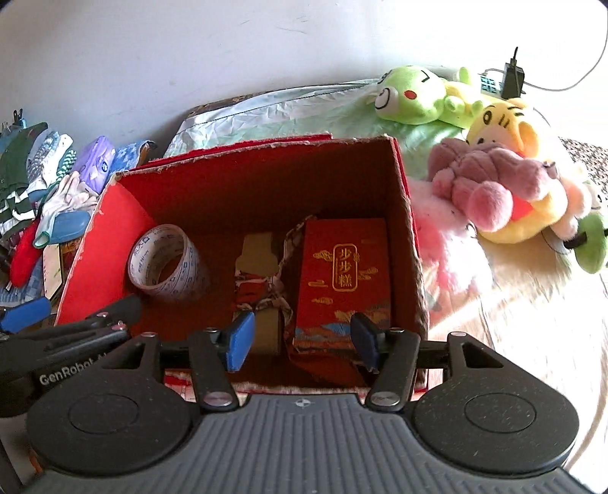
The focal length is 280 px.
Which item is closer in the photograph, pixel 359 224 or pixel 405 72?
pixel 359 224

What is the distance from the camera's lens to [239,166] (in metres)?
0.250

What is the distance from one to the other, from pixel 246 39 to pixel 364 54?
0.234m

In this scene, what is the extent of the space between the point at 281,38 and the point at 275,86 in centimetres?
11.3

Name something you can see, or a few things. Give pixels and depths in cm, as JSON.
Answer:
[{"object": "red box", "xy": [403, 213], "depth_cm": 18.0}, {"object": "red packet", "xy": [344, 281], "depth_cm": 24.9}, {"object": "plush toys", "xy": [494, 190], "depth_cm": 18.7}, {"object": "tape", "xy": [167, 262], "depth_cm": 34.2}, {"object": "strap", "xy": [262, 281], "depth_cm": 26.8}]

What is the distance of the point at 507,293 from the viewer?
253 millimetres

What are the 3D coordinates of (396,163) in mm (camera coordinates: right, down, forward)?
(68, -62, 196)

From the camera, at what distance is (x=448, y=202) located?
0.245 meters

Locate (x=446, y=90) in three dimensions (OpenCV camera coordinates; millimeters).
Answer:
(220, -242, 349)

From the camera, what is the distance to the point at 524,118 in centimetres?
22.2

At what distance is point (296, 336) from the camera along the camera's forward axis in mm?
227

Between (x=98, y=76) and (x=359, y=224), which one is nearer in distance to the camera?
(x=359, y=224)

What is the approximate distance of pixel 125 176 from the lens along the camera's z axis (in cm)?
25.7

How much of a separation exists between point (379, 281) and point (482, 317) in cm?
12.7

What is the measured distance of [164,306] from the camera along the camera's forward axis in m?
0.305

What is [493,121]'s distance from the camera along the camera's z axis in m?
0.255

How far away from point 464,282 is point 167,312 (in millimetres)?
312

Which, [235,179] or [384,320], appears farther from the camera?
[235,179]
